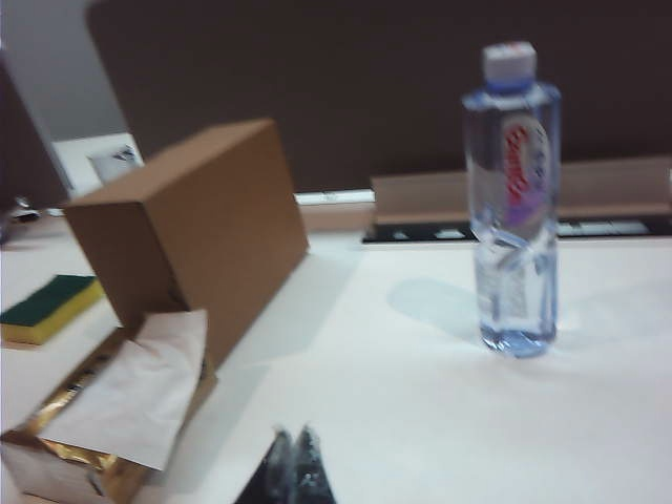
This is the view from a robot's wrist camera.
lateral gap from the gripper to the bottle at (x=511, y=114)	right by 113 mm
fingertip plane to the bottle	248 mm
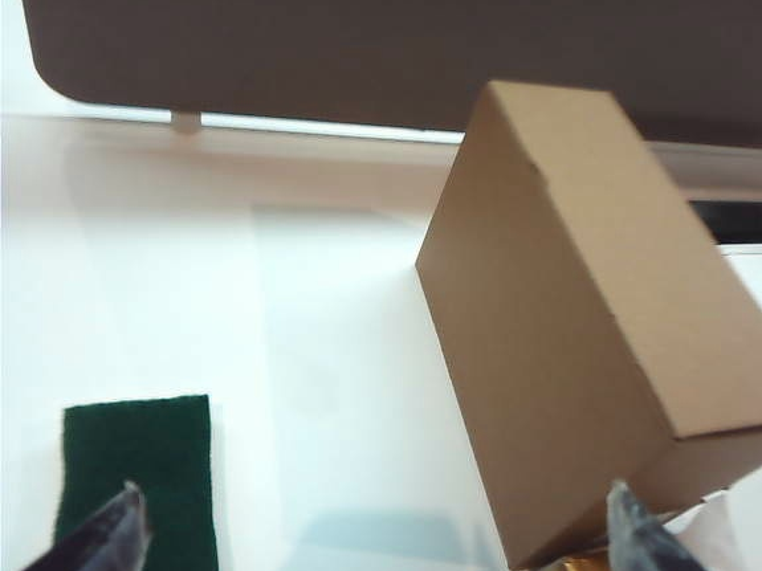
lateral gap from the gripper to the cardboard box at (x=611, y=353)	right by 83 mm
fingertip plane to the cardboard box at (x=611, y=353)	143 mm
